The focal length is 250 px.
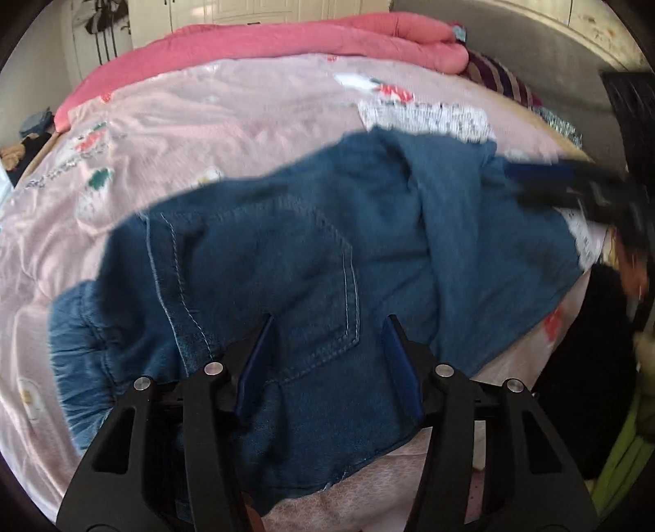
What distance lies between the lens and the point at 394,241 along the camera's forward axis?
14.9 centimetres

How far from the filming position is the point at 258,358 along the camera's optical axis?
0.275 feet

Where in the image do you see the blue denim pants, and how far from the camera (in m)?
(311, 254), 0.135 m

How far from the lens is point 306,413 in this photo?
94mm

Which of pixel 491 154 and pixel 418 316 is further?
pixel 491 154

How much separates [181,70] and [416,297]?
683 mm

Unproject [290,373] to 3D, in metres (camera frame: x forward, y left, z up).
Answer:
(0.104, 0.017, -0.050)

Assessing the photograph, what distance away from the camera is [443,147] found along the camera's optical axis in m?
0.20

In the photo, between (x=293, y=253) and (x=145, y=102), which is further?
(x=145, y=102)

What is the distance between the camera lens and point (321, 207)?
0.495 ft

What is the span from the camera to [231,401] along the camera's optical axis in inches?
2.38

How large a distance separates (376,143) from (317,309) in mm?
160

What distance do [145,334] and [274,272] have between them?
0.236 feet

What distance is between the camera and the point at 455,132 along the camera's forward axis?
0.31m

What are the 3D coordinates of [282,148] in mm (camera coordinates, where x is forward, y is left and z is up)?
(238, 45, 115)

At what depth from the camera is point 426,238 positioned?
0.516ft

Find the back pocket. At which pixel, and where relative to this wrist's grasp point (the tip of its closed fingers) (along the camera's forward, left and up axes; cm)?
[287,282], offset (-0.5, 2.0, 2.4)

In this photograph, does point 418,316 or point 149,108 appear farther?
point 149,108

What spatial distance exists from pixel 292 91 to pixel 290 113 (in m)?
0.10
